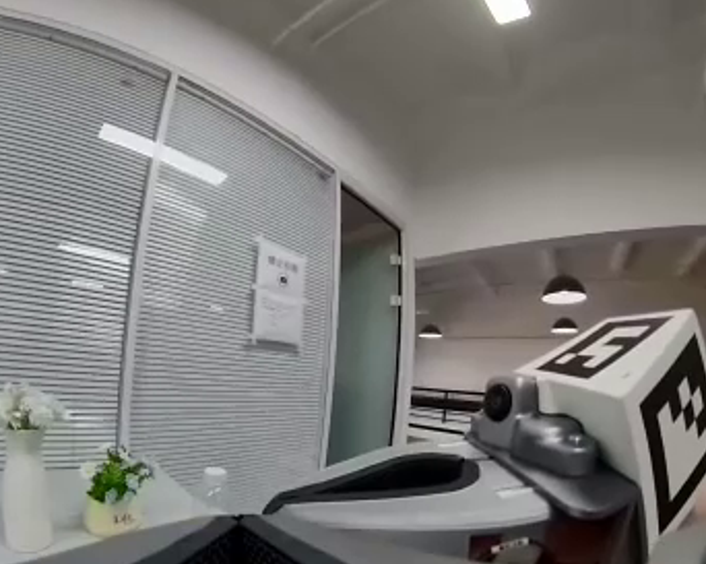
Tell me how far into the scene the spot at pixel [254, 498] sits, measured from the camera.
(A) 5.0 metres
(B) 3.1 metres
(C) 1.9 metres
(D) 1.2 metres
D

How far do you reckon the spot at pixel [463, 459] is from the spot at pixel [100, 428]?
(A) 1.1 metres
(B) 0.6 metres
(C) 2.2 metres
A

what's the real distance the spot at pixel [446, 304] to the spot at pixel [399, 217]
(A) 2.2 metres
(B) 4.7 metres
A

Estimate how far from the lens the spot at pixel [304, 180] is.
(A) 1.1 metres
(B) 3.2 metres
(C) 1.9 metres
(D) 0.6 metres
C

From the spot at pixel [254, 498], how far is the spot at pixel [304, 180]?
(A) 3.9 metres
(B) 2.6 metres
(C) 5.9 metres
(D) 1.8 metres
D

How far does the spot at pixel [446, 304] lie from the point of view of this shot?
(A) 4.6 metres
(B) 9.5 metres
A

